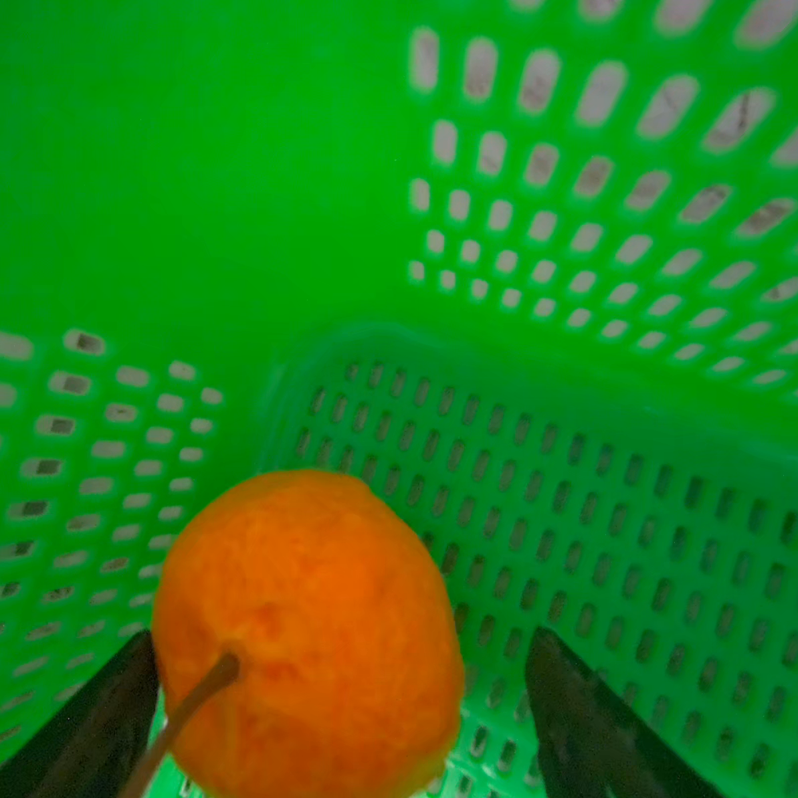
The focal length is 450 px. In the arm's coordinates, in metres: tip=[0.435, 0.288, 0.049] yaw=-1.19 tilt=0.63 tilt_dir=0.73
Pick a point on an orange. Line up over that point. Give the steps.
Orange: pixel (308, 639)
Spot straight below the gripper: (338, 655)
Error right in the picture ≈ -0.002 m
Error up in the picture ≈ 0.009 m
Picture right, in the arm's axes = (cos(yaw), sin(yaw)) = (cos(-1.19), sin(-1.19)) = (0.372, -0.928)
Picture up, in the arm's axes = (-sin(yaw), cos(yaw)) = (0.928, 0.372)
Move = error right × picture right + error up × picture up = -0.002 × (0.372, -0.928) + 0.009 × (0.928, 0.372) = (0.008, 0.005) m
Target = tip + move = (0.435, 0.288) + (0.008, 0.005) = (0.443, 0.293) m
Distance to move = √(0.008² + 0.005²) = 0.009 m
Lined up already (within 0.02 m)? 0.009 < 0.02, so yes
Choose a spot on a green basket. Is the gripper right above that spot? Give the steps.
Green basket: pixel (683, 209)
Spot straight below the gripper: (338, 655)
Error right in the picture ≈ 0.061 m
Error up in the picture ≈ 0.076 m
Picture right, in the arm's axes = (cos(yaw), sin(yaw)) = (cos(-1.19), sin(-1.19)) = (0.372, -0.928)
Picture up, in the arm's axes = (-sin(yaw), cos(yaw)) = (0.928, 0.372)
Move = error right × picture right + error up × picture up = 0.061 × (0.372, -0.928) + 0.076 × (0.928, 0.372) = (0.093, -0.028) m
Target = tip + move = (0.435, 0.288) + (0.093, -0.028) = (0.528, 0.260) m
Distance to move = √(0.093² + (-0.028)²) = 0.097 m
Lined up (within 0.02 m)? 0.097 ≥ 0.02, so no
